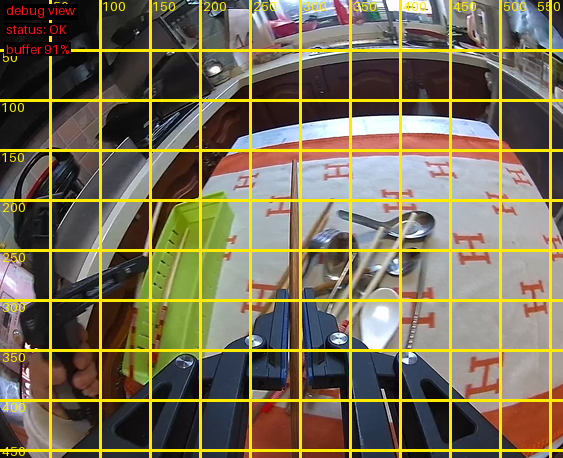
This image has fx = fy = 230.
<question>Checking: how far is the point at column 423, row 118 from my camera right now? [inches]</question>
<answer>~15.4 inches.</answer>
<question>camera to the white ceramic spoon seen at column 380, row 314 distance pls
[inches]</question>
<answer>~7.7 inches.</answer>
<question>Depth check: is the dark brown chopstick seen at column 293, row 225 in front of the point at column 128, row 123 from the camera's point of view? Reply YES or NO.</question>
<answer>YES.</answer>
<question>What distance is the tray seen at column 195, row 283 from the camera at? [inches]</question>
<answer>~9.7 inches.</answer>
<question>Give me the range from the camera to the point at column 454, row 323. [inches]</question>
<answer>~6.3 inches.</answer>
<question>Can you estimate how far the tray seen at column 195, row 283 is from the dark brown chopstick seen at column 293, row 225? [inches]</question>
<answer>~6.3 inches.</answer>
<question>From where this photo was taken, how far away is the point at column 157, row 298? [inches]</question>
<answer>~11.8 inches.</answer>
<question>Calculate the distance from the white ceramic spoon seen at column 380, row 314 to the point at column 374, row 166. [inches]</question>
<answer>~9.4 inches.</answer>
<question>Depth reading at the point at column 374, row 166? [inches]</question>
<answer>~13.1 inches.</answer>
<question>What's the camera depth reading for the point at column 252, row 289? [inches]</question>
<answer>~10.7 inches.</answer>
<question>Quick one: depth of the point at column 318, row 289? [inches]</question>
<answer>~9.2 inches.</answer>
